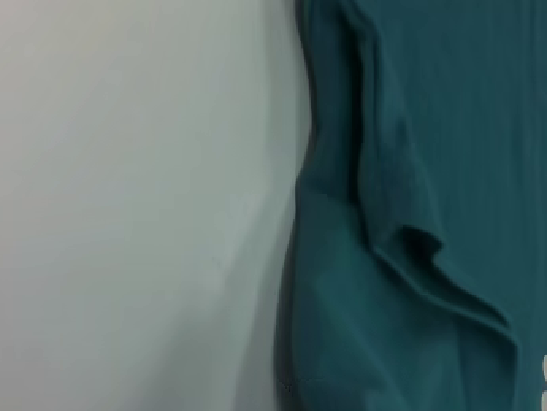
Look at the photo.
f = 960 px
- Tell me the distance from the viewpoint to point (16,211). Give it in centimeters. A rough figure will do. Number only.
= 18
- Is point (436,135) located more distant from the camera compared to point (535,86)? True or false?
= False.
- Point (230,86) — depth? Give it in centimeters. A rough figure will do. Number only.
= 24
- which is nearer, point (376,61) or point (26,200)
= point (26,200)
- What is the Euclidean distance between point (452,148) and point (535,86)? Give it in centimeters. A rough figure will do. Number only.
= 12
- What is the distance between the camera and point (452,148)? Give it in centimeters. A rough figure will do. Number only.
= 34
